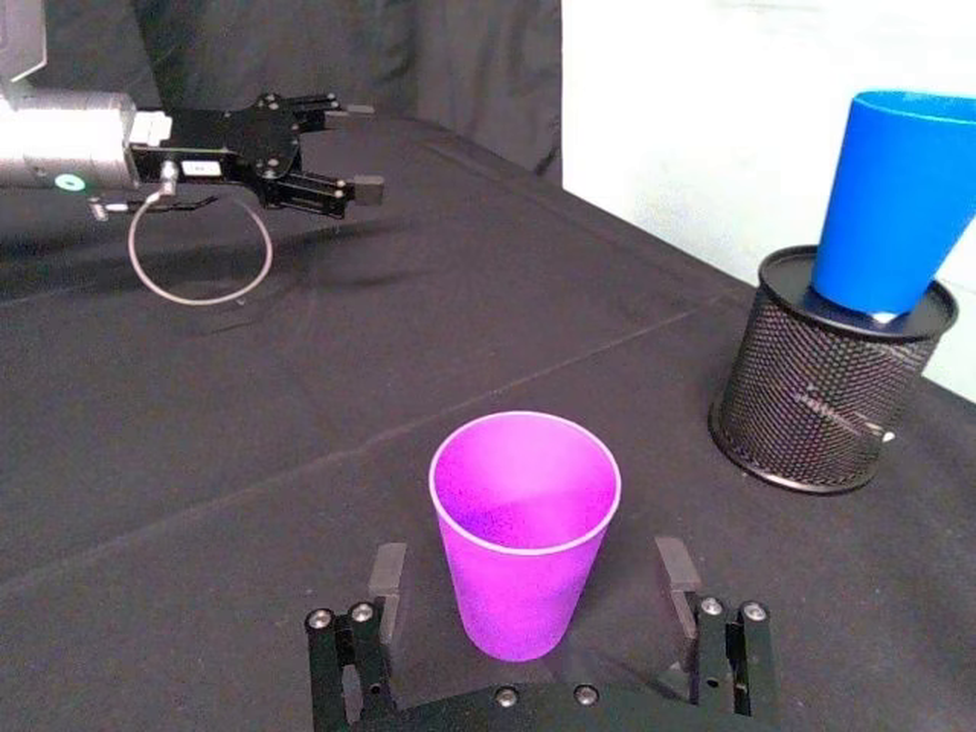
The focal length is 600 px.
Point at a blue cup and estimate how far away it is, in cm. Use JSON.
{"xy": [903, 197], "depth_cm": 23.1}
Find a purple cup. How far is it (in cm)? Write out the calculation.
Position in the image: (523, 481)
Edge pixels: (507, 412), (562, 636)
Size in the image = sqrt((562 - 507)^2 + (636 - 412)^2) = 231 px
Physical size: about 8.6 cm
Depth = focal length * physical size / size in the image = 600 * 8.6 / 231 = 22.3 cm
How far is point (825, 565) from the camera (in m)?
0.269
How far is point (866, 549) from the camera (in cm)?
27.6
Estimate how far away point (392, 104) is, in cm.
86.7
